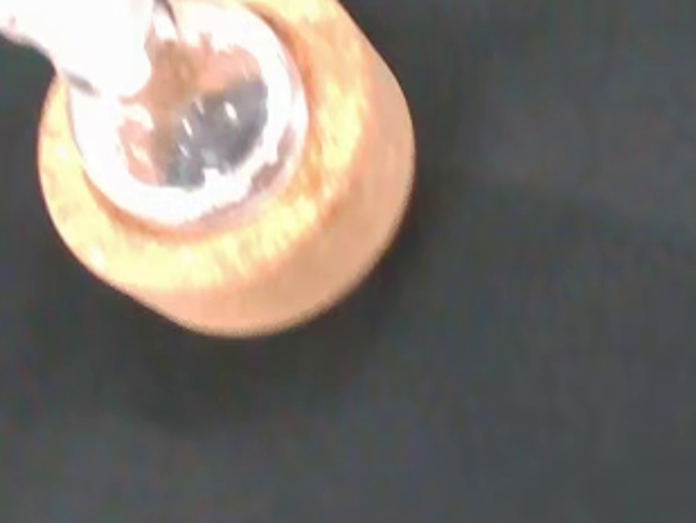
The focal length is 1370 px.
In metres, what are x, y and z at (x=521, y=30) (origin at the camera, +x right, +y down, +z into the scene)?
(0.041, -0.055, 0.325)

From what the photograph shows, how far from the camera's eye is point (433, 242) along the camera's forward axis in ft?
1.036

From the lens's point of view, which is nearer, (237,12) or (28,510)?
(237,12)

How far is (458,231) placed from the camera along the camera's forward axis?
0.314 meters

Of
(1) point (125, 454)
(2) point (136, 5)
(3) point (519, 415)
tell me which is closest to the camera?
(2) point (136, 5)

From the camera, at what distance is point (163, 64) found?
281 millimetres

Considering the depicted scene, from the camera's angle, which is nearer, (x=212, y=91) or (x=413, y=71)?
(x=212, y=91)

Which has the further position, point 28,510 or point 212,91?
point 28,510

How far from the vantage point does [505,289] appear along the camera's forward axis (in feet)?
1.002

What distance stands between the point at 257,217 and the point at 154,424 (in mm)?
62

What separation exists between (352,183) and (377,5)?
6.6cm

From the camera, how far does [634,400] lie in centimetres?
28.6

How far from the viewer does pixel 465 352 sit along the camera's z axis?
11.97 inches

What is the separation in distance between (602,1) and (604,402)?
0.097 metres

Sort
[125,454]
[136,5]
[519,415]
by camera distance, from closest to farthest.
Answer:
1. [136,5]
2. [519,415]
3. [125,454]

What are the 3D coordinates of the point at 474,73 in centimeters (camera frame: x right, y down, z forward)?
(3.0, -4.5, 32.6)

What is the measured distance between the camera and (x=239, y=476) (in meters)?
0.314

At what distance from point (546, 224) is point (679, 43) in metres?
0.052

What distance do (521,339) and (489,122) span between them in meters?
0.054

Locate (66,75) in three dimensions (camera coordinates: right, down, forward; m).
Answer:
(-0.054, -0.036, 0.277)

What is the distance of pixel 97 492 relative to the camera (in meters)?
0.325

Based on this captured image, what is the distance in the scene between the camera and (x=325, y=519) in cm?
30.3

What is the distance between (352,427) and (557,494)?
0.163 ft
